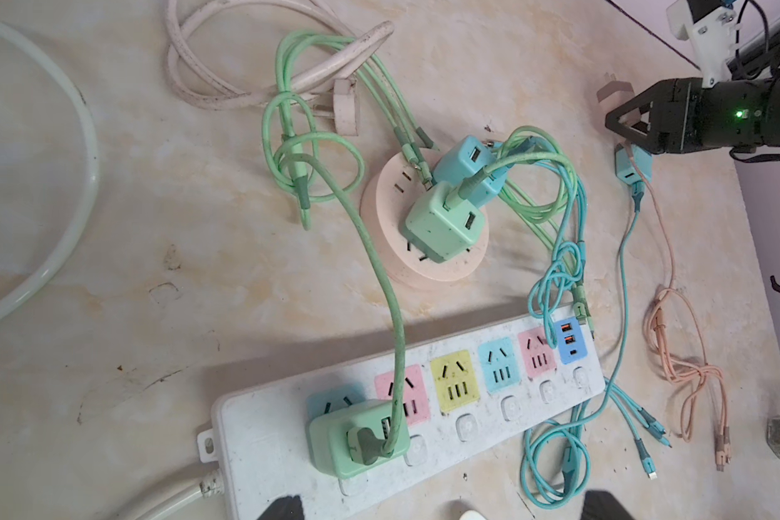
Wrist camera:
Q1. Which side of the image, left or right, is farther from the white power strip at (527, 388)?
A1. left

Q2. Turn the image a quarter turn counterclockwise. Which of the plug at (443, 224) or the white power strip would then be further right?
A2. the white power strip

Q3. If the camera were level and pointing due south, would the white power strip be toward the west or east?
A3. west

